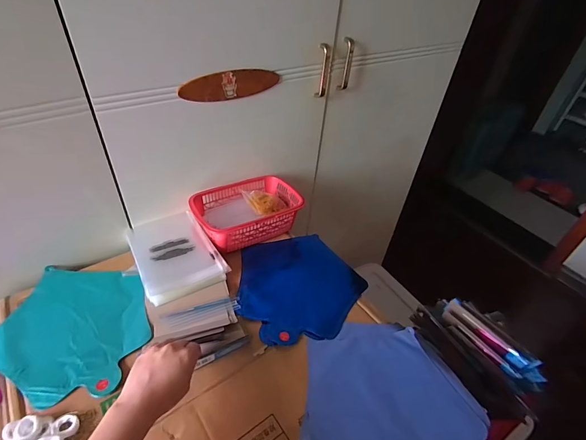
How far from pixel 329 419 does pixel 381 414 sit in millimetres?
74

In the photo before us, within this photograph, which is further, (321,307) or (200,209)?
(200,209)

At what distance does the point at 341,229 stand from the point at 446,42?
3.174ft

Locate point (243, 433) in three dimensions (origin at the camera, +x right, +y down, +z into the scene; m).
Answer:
(-0.065, 0.276, 0.428)

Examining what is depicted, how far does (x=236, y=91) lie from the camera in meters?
0.624

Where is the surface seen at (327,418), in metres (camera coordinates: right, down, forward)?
(0.046, 0.268, 0.449)

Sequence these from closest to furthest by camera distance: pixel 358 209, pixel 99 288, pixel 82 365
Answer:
1. pixel 82 365
2. pixel 99 288
3. pixel 358 209

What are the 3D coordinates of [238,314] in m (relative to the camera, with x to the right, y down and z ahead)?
(-0.092, 0.158, 0.558)

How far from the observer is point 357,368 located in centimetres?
50.6

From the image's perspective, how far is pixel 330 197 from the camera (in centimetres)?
180.3

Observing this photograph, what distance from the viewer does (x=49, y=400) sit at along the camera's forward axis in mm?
433

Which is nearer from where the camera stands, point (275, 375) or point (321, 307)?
point (275, 375)

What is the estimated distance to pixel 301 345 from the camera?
1.717ft

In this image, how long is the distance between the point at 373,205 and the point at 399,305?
0.672 meters

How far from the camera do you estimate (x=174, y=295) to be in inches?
22.05

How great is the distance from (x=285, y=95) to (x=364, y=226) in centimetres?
114.7

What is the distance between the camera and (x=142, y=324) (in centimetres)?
52.5

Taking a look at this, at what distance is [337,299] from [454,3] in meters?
0.949

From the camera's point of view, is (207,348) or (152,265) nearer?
(207,348)

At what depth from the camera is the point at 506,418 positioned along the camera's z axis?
65.0 centimetres

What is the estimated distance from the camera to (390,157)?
160.4cm

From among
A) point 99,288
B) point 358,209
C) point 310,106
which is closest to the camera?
point 99,288

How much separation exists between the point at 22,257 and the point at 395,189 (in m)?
1.462
